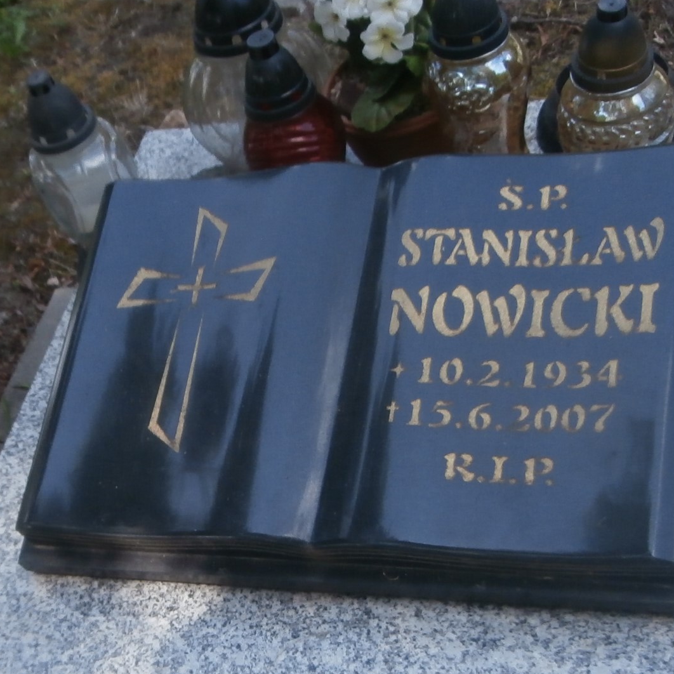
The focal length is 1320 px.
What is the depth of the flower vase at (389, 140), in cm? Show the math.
Edges: (337, 68), (449, 151)
Real size ≈ 15.3 cm
Size in pixels = √((449 - 337)² + (151 - 68)²) = 139 px
Distance = focal length × real size / size in pixels = 1320 × 15.3 / 139 = 145.3 cm
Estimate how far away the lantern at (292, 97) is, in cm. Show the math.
Edges: (267, 27), (267, 169)
Real size ≈ 14.9 cm
Size in pixels = 169 - 27 = 142 px
Distance = focal length × real size / size in pixels = 1320 × 14.9 / 142 = 138.5 cm
